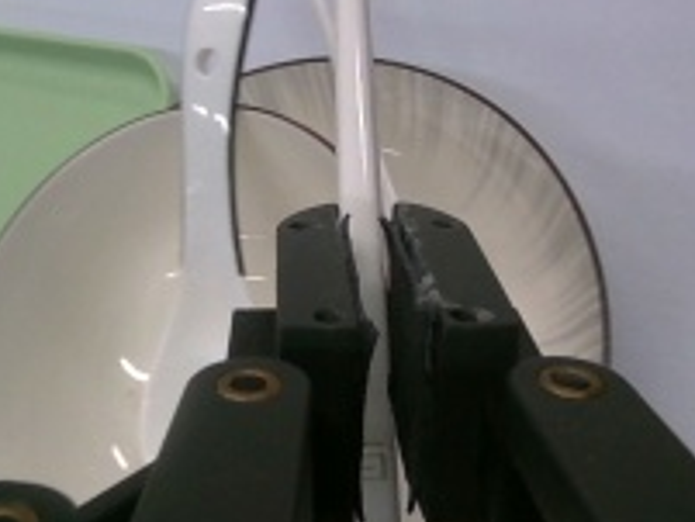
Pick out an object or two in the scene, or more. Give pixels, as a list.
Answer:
- thin white chopstick (354, 91)

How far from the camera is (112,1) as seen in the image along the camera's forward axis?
32.7 cm

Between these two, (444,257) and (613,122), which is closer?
(444,257)

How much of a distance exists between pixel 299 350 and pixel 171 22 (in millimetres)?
260

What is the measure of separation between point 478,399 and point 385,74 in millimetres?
159

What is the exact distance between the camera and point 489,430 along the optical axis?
0.083m

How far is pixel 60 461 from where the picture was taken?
191mm

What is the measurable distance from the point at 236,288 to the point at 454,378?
115mm

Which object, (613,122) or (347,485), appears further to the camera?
(613,122)

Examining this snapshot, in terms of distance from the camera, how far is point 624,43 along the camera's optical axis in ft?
0.767

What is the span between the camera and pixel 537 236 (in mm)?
201

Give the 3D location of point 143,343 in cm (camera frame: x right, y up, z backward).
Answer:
(-5.8, -2.4, -21.1)

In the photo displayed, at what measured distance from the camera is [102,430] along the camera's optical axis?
0.202 meters

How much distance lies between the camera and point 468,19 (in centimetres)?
25.7

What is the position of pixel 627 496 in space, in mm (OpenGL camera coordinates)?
(23, -19, -61)

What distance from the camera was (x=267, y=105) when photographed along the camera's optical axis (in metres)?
0.244

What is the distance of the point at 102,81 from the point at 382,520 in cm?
26.0
